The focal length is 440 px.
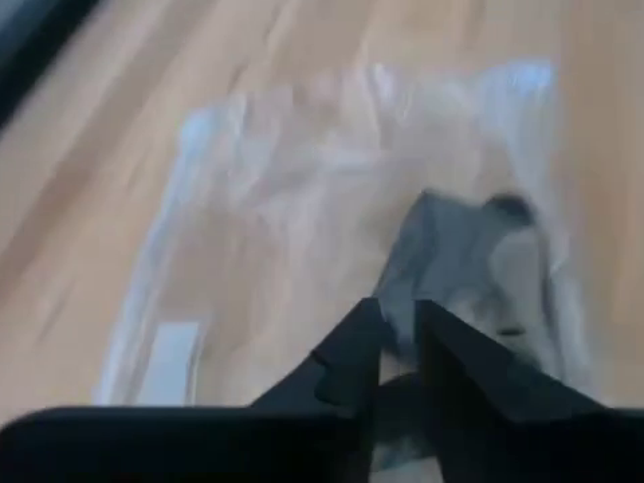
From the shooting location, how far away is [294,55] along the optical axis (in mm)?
215

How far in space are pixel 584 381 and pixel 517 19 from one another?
157mm

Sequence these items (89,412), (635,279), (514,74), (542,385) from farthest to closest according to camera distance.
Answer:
(514,74) → (635,279) → (542,385) → (89,412)

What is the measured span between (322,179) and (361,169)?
0.052 ft

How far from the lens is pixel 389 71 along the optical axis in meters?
0.192

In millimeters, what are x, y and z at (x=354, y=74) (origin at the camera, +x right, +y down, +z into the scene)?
(15, -76, 197)

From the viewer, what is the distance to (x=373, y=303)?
101mm

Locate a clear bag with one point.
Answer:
(329, 201)

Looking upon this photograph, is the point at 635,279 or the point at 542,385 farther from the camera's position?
the point at 635,279

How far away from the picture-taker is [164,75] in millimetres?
236

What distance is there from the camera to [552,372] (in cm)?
11.3

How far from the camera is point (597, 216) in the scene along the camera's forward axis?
0.133m

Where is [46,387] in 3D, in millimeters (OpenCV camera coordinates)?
(-97, 51, 161)

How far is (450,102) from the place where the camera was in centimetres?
17.4

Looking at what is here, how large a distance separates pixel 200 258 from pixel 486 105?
12.7cm

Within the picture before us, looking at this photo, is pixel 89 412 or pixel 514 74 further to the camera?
pixel 514 74

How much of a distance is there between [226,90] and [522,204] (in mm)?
149

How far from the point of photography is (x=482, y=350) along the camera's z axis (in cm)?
7.3
